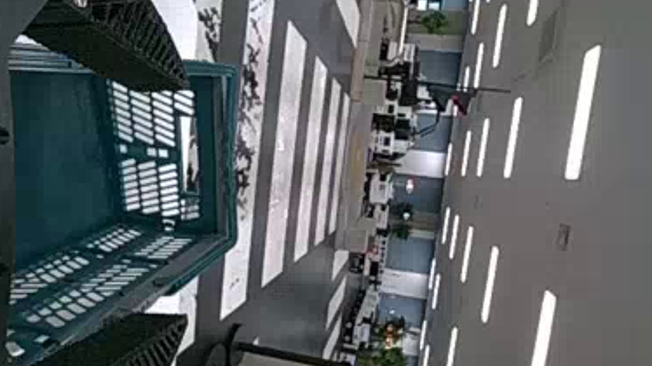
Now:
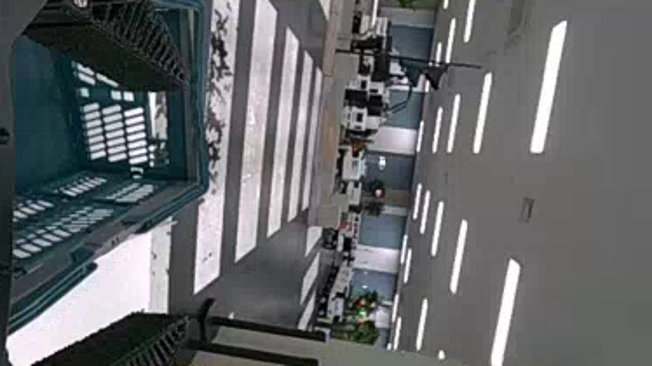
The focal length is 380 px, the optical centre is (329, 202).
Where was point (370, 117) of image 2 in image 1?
[398, 141]
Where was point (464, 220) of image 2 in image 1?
[495, 246]
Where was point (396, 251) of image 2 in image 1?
[424, 276]
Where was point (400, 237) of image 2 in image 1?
[428, 262]
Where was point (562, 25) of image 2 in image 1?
[595, 50]
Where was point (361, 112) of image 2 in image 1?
[389, 136]
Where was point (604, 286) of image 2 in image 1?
[651, 324]
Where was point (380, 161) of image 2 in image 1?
[408, 184]
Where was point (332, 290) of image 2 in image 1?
[358, 315]
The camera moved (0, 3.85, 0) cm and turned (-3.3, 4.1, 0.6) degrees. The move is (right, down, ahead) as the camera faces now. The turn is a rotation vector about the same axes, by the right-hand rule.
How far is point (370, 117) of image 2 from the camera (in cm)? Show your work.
Match in image 1: (398, 141)
Lens distortion: small
With the camera's turn undone = (398, 141) rotated by (3.3, -4.1, -0.6) degrees = (370, 118)
Disparity in y = 118 - 117 = 1 px, too small to triangulate
Estimated depth ≈ 979.3 cm
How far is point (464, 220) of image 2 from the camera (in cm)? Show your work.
Match in image 1: (495, 246)
Lens distortion: small
With the camera's turn undone = (495, 246) rotated by (3.3, -4.1, -0.6) degrees = (463, 221)
Disparity in x = 463 - 464 = -1 px, too small to triangulate
Estimated depth ≈ 649.8 cm
